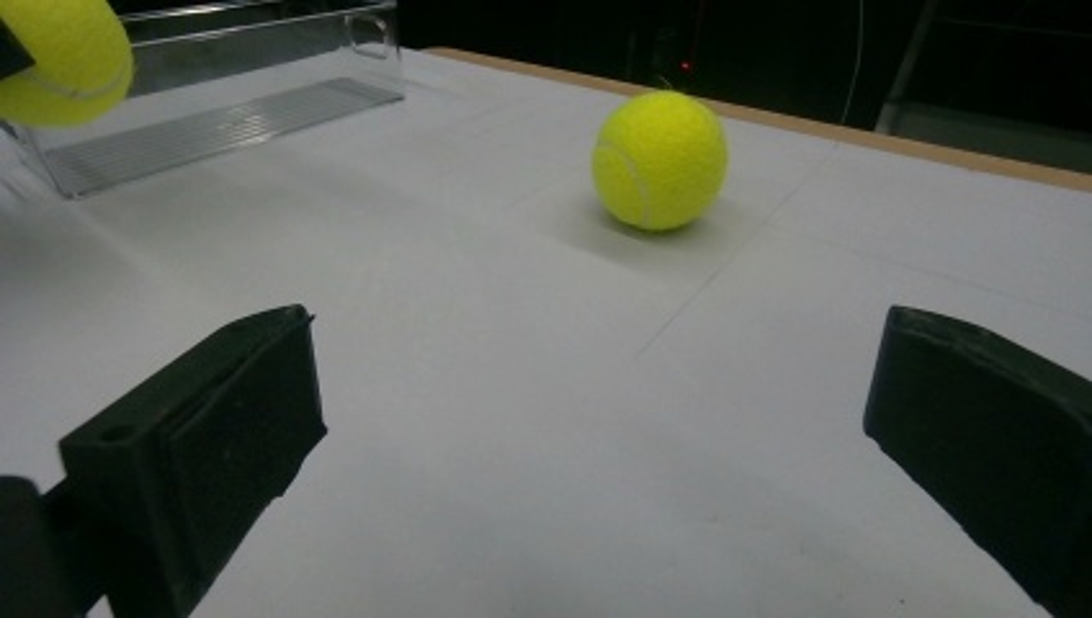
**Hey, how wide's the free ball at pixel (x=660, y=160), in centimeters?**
6.2 cm.

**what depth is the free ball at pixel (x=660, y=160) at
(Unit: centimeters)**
24.8 cm.

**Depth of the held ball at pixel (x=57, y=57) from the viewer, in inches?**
8.2 in.

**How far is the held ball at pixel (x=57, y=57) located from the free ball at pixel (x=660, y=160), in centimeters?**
23.9 cm.

